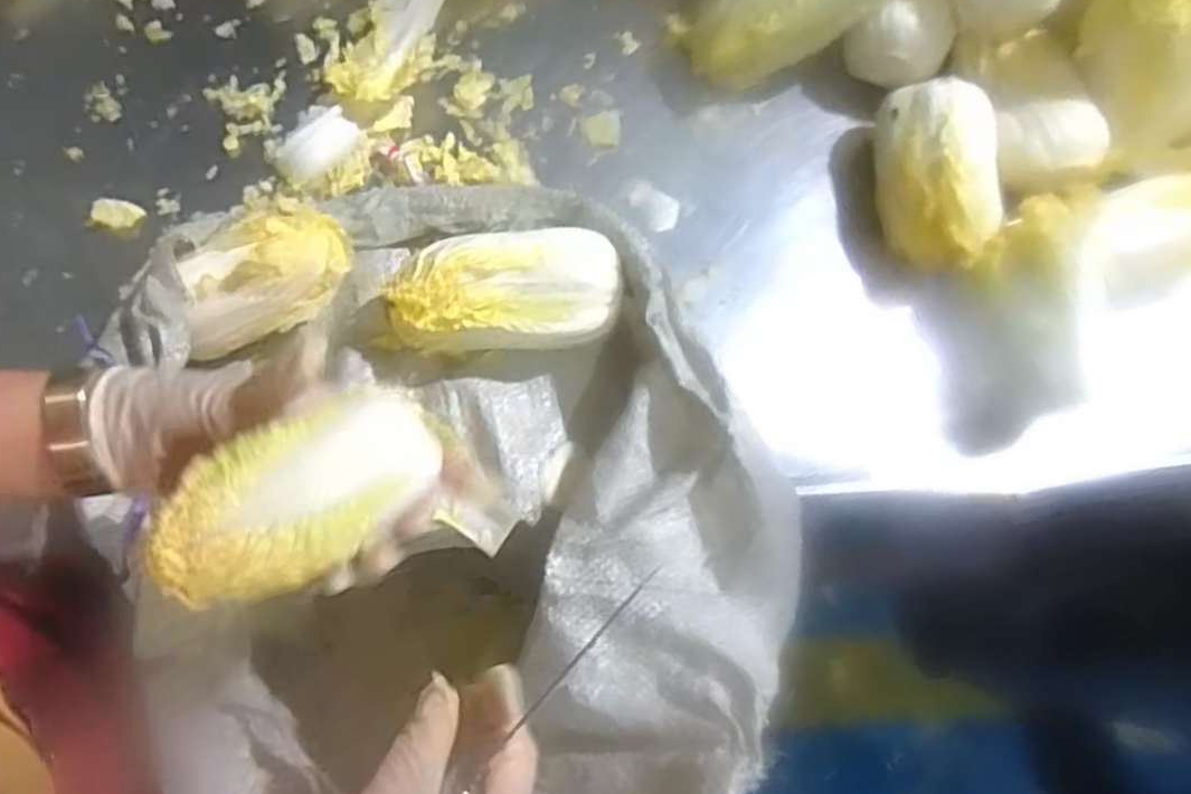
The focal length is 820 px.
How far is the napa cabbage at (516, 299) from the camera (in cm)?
54.0
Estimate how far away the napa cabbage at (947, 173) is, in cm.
56.7
